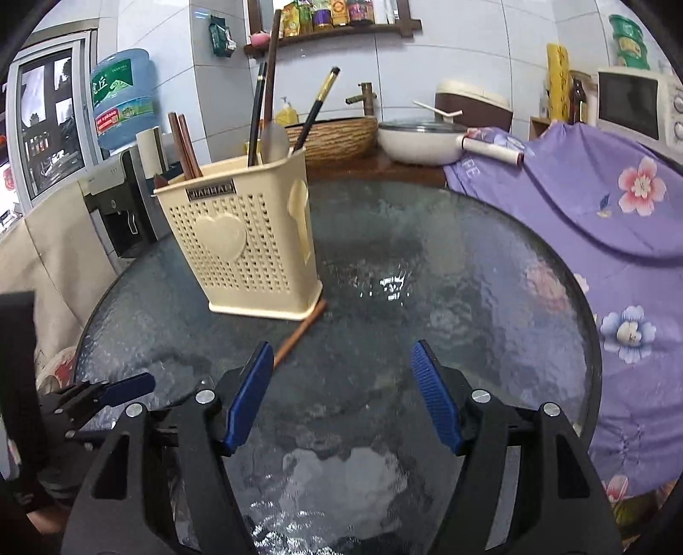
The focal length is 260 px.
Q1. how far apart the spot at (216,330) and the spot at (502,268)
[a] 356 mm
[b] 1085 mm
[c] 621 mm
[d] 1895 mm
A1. a

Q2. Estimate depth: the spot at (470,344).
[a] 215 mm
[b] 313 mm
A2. a

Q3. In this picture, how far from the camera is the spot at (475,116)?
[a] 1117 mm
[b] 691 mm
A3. b

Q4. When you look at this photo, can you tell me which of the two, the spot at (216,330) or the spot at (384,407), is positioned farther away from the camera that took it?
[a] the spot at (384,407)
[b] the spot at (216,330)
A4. b

